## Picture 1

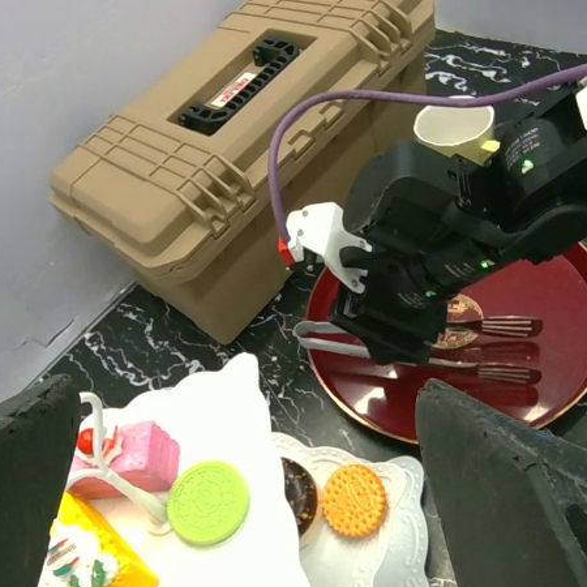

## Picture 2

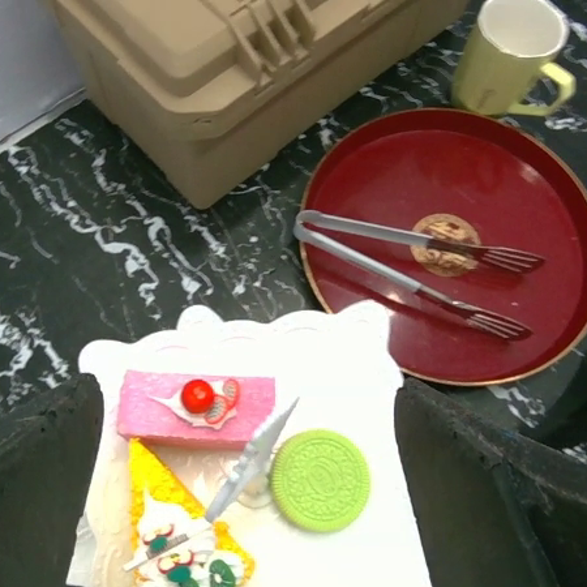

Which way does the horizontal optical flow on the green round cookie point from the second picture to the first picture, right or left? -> Left
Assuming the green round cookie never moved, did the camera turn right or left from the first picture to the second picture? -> Left
